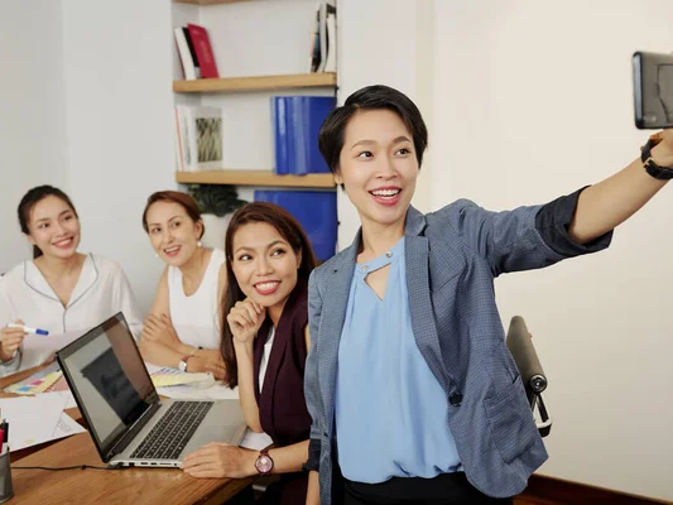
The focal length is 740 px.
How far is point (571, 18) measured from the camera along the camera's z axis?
2.95 metres

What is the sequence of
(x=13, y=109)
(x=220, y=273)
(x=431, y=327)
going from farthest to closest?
(x=13, y=109) → (x=220, y=273) → (x=431, y=327)

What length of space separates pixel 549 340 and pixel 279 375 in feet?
5.39

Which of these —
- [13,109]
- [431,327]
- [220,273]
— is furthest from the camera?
[13,109]

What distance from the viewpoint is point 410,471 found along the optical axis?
1.39 metres

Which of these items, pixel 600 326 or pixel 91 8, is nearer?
pixel 600 326

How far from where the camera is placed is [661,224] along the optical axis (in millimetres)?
2868

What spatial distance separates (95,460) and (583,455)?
2163 millimetres

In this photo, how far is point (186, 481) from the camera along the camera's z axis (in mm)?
1665

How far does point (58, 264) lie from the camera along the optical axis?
2.92 metres

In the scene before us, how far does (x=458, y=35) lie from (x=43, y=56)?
2.22 meters

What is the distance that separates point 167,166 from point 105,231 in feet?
1.90

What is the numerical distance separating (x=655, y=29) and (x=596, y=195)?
197 centimetres

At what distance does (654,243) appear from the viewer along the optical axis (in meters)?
2.89

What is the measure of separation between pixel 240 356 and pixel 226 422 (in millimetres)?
184

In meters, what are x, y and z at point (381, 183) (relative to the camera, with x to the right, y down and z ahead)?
(0.09, -0.13, 1.44)

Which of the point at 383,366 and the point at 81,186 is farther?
the point at 81,186

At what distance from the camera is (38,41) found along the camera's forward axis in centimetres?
393

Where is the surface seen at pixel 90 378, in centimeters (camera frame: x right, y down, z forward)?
(-59, 30, 179)

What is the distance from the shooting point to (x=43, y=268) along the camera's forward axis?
2915mm

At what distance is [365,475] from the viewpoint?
1445mm

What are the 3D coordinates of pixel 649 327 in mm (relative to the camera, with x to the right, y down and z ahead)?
(1242, 298, 2946)

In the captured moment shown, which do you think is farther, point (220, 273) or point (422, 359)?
point (220, 273)
